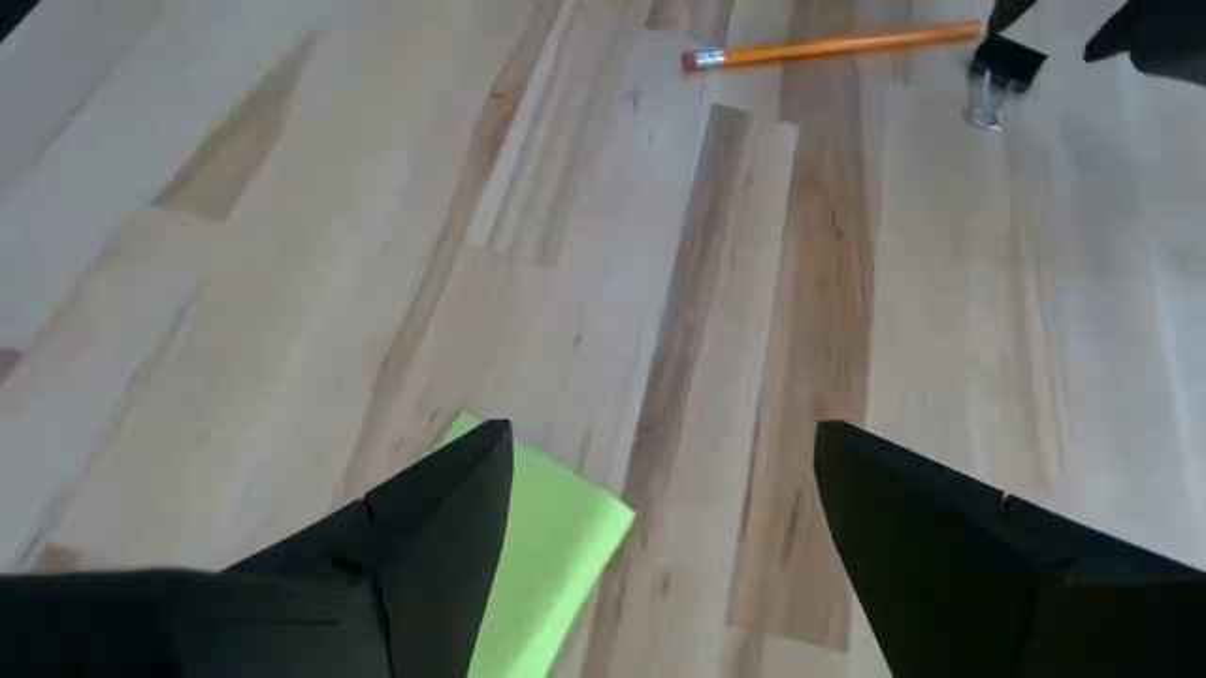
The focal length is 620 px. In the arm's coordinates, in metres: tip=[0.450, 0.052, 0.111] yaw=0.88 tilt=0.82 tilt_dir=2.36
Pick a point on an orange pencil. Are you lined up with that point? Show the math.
Orange pencil: at (956, 31)
Where the gripper would land if lowered straight down: (611, 541)
Error right in the image ≈ 0.192 m
Error up in the image ≈ 0.278 m
Image right, in the arm's axes = (cos(yaw), sin(yaw)) = (cos(0.88), sin(0.88)) = (0.637, 0.771)
Image up, in the arm's axes = (-sin(yaw), cos(yaw)) = (-0.771, 0.637)
Move = error right × image right + error up × image up = 0.192 × (0.637, 0.771) + 0.278 × (-0.771, 0.637) = (-0.092, 0.325) m
New position = tip + move = (0.450, 0.052) + (-0.092, 0.325) = (0.358, 0.377) m
Distance to move = √((-0.092)² + 0.325²) = 0.338 m
Lined up (within 0.02 m)? 0.338 ≥ 0.02, so no
